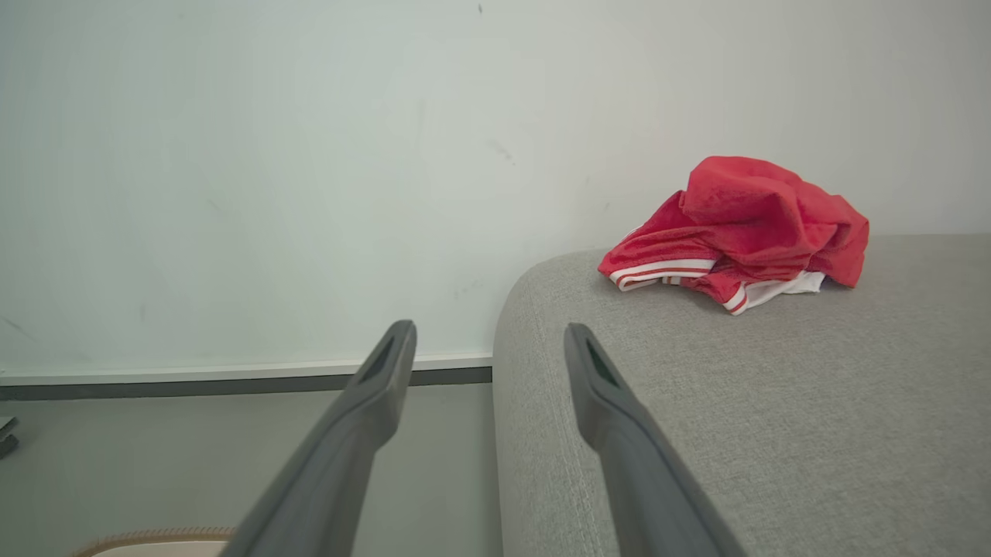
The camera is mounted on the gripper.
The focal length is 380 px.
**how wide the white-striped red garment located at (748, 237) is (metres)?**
0.110 metres

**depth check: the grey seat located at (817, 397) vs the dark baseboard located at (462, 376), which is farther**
the dark baseboard

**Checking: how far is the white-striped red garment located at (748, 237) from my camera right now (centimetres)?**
27.7 centimetres

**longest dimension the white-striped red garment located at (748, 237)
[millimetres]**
172 millimetres

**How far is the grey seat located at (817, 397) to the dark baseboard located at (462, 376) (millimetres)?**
578 millimetres

